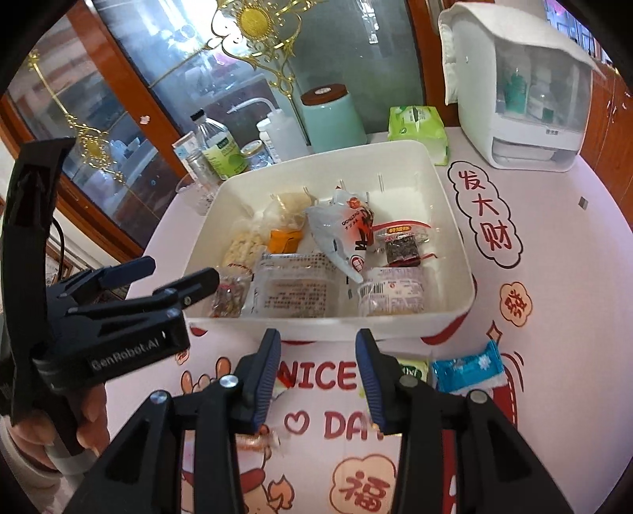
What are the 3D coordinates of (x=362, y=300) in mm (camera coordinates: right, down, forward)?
(44, 27, 233)

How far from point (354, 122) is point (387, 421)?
17.65 inches

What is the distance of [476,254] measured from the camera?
25.8 centimetres

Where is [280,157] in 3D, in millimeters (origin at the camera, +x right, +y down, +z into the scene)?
(-75, -236, 454)

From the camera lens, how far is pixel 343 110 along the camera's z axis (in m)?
0.350

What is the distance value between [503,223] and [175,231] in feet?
2.131

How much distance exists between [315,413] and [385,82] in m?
0.589

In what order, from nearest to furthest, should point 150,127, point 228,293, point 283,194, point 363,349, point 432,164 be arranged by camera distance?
point 363,349 → point 432,164 → point 228,293 → point 283,194 → point 150,127

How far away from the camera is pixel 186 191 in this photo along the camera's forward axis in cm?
54.7

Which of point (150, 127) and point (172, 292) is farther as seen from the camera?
point (150, 127)

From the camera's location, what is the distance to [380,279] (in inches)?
9.39

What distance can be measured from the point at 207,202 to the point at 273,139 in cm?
20.1

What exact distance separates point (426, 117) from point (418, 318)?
0.353 metres

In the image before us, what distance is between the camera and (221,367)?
289 mm

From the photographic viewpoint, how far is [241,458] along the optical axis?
0.217 m

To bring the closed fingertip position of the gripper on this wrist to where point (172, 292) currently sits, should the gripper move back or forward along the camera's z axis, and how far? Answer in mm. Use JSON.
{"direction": "back", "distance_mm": 18}

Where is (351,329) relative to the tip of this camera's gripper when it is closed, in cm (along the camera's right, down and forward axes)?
(2.8, 1.3, 7.3)

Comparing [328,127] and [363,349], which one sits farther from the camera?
[328,127]

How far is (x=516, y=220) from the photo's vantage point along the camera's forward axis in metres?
0.257

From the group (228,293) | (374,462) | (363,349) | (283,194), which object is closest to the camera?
(363,349)

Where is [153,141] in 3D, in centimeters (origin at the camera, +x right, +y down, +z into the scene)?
(-43.6, -34.7, 46.4)

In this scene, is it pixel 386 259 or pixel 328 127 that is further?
pixel 328 127

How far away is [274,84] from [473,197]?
442 mm

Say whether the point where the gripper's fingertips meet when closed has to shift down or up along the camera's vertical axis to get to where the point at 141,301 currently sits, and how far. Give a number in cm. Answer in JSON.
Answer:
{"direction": "up", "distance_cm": 2.1}

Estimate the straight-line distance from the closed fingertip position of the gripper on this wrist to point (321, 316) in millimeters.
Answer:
117

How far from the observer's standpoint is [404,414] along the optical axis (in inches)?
2.55

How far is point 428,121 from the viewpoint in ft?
1.031
